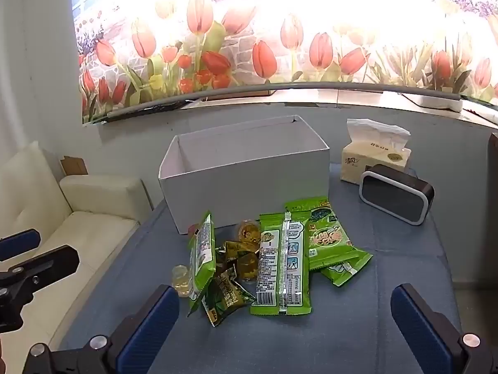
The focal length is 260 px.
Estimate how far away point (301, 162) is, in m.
0.411
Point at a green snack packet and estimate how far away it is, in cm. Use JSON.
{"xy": [281, 292], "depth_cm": 30.9}
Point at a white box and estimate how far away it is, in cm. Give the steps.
Location: (240, 171)
Edges: (161, 187), (329, 156)
Size in the image = √((329 - 161)² + (187 - 156)²) = 171 px
Physical size ≈ 28.1 cm
Depth = focal length · physical size / size in the image = 260 · 28.1 / 171 = 42.7 cm
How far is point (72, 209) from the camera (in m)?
1.041
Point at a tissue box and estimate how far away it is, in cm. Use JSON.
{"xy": [360, 155], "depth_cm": 48.4}
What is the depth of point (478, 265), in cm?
80.2
